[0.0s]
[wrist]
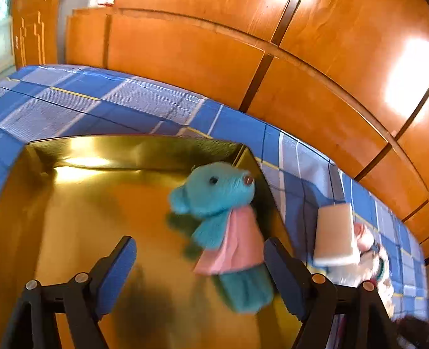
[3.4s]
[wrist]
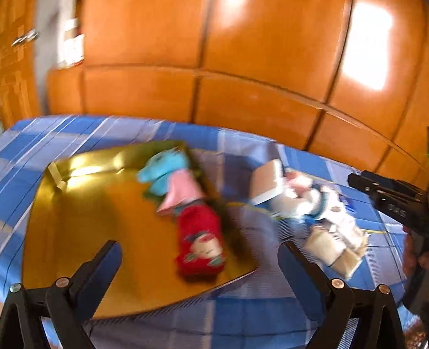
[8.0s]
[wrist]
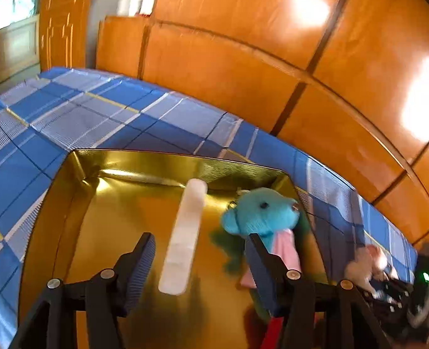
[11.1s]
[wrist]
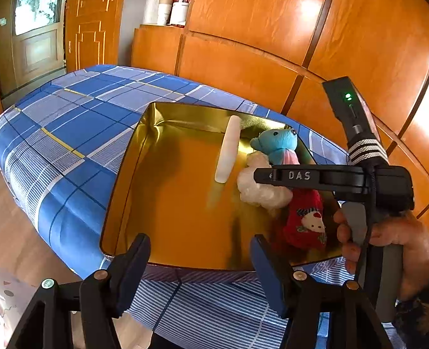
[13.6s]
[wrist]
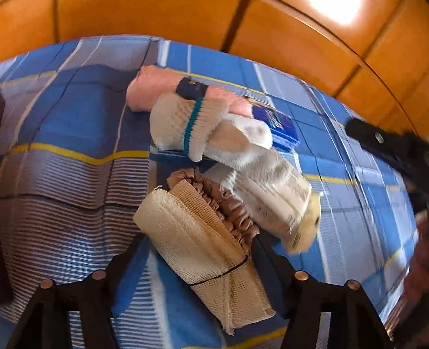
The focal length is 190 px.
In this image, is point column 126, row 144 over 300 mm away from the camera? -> no
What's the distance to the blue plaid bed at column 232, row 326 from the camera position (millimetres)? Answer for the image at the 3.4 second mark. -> I'd say 174 mm.
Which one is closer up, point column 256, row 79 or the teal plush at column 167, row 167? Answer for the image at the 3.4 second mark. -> I'd say the teal plush at column 167, row 167.
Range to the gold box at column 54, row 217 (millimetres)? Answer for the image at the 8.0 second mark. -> About 140 mm from the camera.
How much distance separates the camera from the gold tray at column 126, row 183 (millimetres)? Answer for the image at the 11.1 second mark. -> It's about 214 mm away.
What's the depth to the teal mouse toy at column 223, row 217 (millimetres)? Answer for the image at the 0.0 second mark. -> It's about 165 mm away.
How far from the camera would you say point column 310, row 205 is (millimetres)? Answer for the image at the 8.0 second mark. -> That's 299 mm.
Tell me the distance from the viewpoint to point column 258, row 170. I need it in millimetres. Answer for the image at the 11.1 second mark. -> Around 229 mm.
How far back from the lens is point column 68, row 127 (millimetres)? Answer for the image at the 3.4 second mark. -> About 439 mm.
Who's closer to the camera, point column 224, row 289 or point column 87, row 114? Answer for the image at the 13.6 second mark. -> I'd say point column 224, row 289.
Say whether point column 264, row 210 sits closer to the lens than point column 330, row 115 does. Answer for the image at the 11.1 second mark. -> yes
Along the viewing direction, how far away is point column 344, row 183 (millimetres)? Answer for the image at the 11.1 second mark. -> Estimated at 113 mm.
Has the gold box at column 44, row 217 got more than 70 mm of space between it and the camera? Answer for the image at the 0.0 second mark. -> yes
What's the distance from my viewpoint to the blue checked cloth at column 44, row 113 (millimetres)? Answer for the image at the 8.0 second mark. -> That's 262 mm.
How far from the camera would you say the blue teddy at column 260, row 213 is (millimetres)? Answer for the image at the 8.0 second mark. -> About 182 mm from the camera.
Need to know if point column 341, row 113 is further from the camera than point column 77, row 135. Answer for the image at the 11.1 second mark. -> no
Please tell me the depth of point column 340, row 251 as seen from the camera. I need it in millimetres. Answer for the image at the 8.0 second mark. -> Around 253 mm.
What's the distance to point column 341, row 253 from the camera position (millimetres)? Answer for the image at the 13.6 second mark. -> 186 mm from the camera.
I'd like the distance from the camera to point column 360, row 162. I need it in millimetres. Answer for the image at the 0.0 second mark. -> Somewhere near 415 mm.
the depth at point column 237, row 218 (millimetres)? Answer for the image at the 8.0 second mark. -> About 192 mm.
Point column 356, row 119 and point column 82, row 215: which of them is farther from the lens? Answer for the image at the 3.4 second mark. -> Point column 356, row 119 lies farther out.
